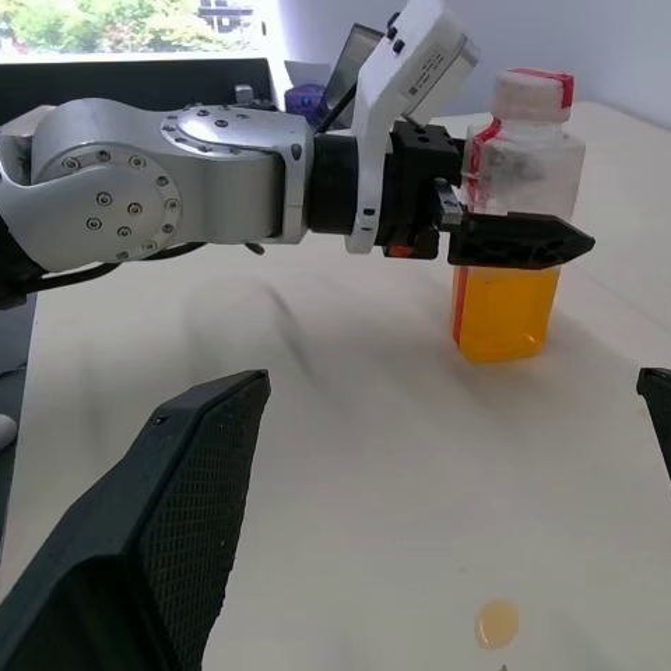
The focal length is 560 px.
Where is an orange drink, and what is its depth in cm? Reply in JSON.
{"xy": [505, 309], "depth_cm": 32.1}
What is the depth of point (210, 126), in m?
0.25
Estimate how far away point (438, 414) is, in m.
0.31
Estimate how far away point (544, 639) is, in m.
0.21
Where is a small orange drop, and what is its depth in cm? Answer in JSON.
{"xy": [498, 621], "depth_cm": 22.0}
